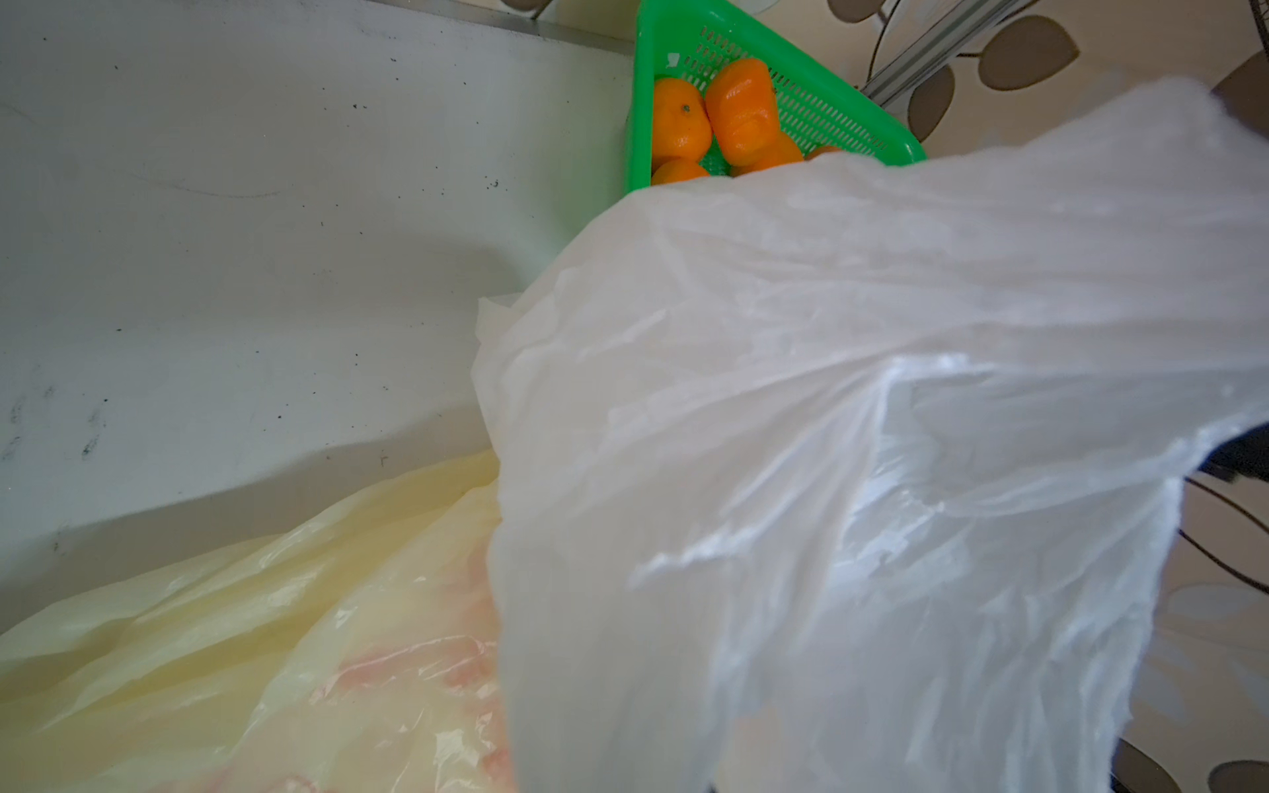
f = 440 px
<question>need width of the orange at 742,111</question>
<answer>Maybe 5.5 centimetres.</answer>
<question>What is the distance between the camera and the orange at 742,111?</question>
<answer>37.2 centimetres or so.</answer>
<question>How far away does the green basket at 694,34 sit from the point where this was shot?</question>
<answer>About 36.3 centimetres from the camera.</answer>
